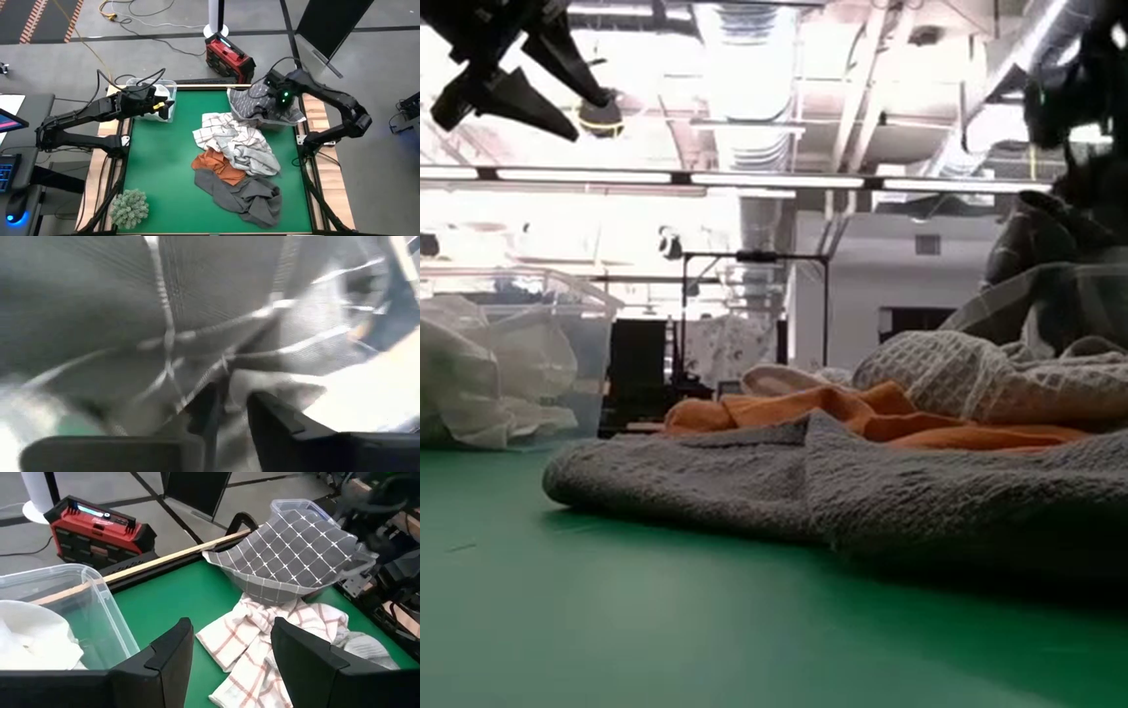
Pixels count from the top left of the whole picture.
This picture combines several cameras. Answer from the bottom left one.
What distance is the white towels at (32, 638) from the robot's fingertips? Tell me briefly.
From the fingertips, the distance to the white towels at (32, 638) comes to 239 mm.
